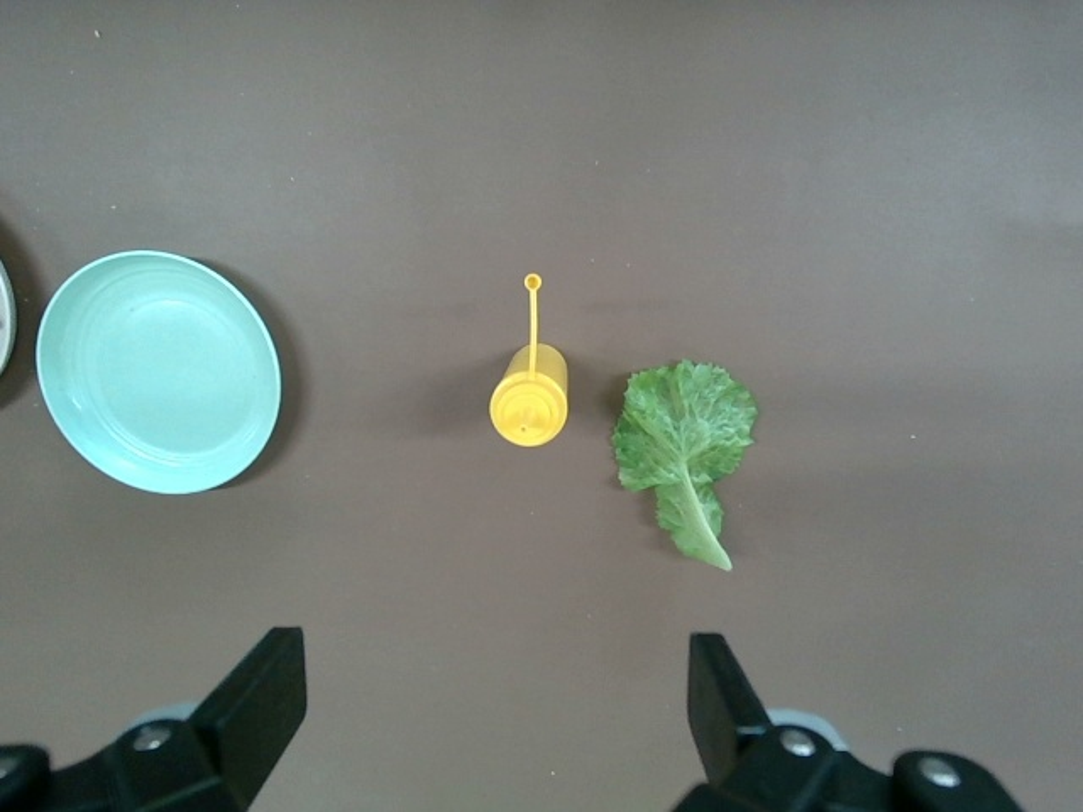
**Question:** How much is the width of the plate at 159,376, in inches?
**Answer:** roughly 7.9 inches

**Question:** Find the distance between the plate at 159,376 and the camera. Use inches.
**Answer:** roughly 21.4 inches

